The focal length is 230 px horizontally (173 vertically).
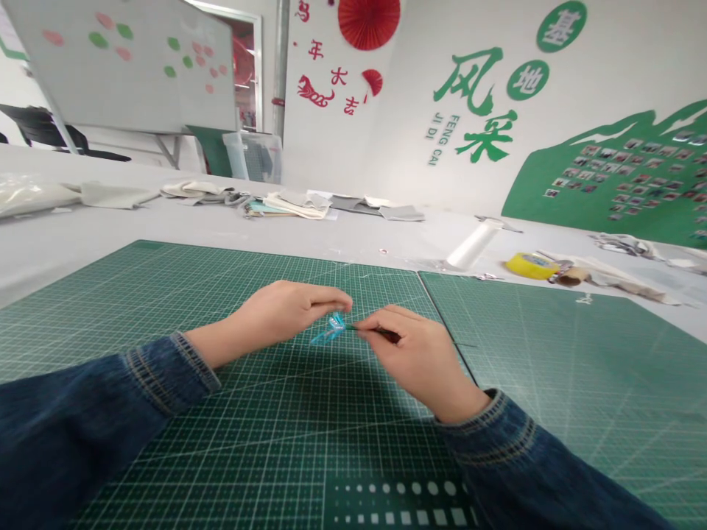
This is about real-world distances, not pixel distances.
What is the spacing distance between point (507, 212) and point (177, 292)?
4592mm

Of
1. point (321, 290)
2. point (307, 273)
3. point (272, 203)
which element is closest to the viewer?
point (321, 290)

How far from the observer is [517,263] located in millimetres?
689

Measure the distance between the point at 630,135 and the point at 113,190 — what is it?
4789 millimetres

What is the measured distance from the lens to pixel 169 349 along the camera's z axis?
178 millimetres

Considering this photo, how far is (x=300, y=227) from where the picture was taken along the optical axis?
676 mm

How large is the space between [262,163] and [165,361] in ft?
8.965

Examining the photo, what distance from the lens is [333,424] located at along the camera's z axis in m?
0.230

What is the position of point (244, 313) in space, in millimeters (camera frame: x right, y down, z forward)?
(-110, 64, 225)

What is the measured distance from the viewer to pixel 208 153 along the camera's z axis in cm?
200.6

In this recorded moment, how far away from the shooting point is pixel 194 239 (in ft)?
1.690

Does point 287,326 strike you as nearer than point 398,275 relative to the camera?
Yes

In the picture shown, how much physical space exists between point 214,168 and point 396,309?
2675 mm

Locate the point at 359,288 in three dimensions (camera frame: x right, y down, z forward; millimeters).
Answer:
(11, 62, 449)

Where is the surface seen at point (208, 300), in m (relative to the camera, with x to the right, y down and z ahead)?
(-0.229, 0.073, 0.351)

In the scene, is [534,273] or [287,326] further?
[534,273]

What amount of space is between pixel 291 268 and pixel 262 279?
67mm

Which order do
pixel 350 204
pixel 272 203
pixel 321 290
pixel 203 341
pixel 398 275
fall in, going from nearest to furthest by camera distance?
pixel 203 341, pixel 321 290, pixel 398 275, pixel 272 203, pixel 350 204

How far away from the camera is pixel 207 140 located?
1.845 meters

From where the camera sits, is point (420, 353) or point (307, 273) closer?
point (420, 353)

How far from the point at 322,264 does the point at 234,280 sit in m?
0.180

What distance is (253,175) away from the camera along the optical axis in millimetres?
2365

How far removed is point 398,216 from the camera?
939 millimetres
